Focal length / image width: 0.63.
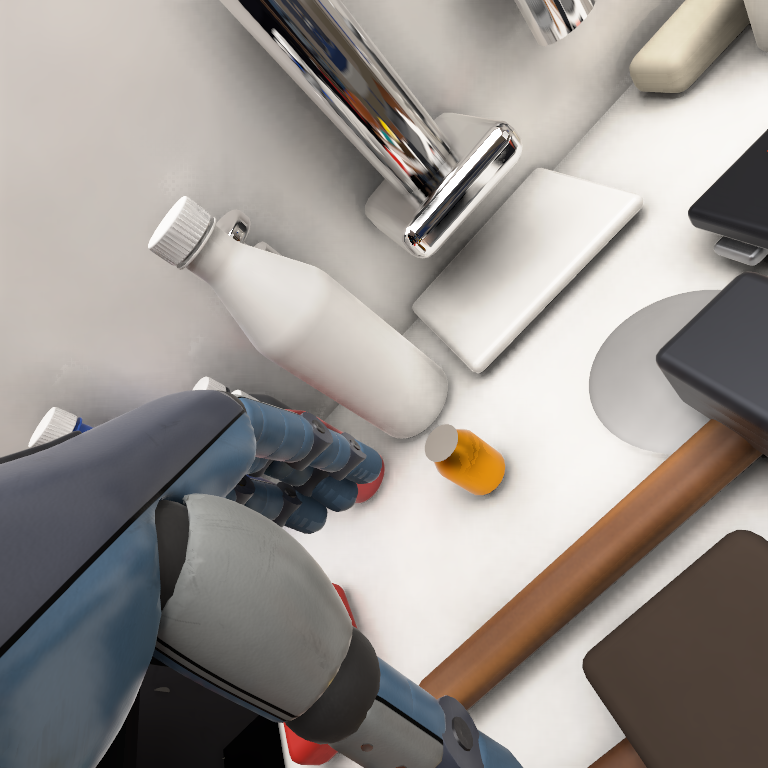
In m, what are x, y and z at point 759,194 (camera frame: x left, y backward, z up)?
(-0.188, -0.248, 0.095)

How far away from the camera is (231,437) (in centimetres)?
10.2

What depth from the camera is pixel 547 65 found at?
0.38m

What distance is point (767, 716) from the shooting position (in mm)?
161

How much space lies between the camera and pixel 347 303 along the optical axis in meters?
0.32

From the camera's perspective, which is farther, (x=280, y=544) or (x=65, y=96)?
(x=65, y=96)

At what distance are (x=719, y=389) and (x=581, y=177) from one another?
26.2 centimetres

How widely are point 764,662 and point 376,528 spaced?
0.24 meters

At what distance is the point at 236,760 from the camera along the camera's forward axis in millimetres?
1127

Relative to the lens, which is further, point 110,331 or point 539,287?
point 110,331

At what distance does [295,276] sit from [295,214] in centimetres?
9.9

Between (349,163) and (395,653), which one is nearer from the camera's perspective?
(395,653)

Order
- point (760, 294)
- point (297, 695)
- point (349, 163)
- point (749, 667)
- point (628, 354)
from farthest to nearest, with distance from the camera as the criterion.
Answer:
1. point (349, 163)
2. point (628, 354)
3. point (760, 294)
4. point (749, 667)
5. point (297, 695)

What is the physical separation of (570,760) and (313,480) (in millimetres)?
172

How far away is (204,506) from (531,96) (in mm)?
419

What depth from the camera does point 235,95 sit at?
1.055 feet

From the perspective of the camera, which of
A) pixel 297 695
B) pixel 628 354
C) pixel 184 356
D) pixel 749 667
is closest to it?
pixel 297 695

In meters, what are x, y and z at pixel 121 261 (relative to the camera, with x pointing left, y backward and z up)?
(0.184, -0.348, 0.086)

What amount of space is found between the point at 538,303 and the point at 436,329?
0.290 ft

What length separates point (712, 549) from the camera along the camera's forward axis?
195 mm

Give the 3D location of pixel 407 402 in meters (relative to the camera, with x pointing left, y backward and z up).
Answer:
(-0.017, -0.353, -0.013)

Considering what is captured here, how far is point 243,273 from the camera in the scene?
284 millimetres

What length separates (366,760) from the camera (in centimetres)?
8.8
